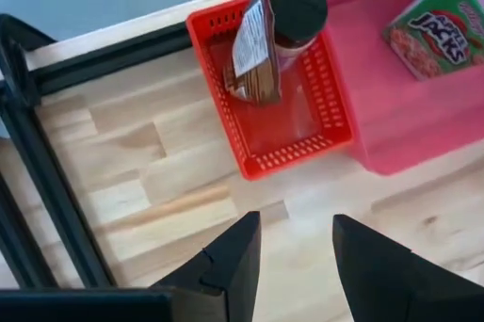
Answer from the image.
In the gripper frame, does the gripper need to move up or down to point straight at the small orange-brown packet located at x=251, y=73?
In gripper coordinates, the vertical direction toward the small orange-brown packet located at x=251, y=73 is up.
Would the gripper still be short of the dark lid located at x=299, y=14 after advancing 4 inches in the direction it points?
Yes.
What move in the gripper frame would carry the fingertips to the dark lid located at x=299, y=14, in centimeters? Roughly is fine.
Measured from the fingertips in the end effector's frame, the dark lid located at x=299, y=14 lies 1 centimeter to the right, 9 centimeters up and 14 centimeters forward.
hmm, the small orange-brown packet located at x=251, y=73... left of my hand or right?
The answer is left.
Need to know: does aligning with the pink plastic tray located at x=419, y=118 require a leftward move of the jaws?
No.
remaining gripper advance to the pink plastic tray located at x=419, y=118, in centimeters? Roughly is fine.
Close to 26 centimeters.
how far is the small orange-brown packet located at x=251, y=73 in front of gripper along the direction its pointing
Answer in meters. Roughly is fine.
0.16 meters more.
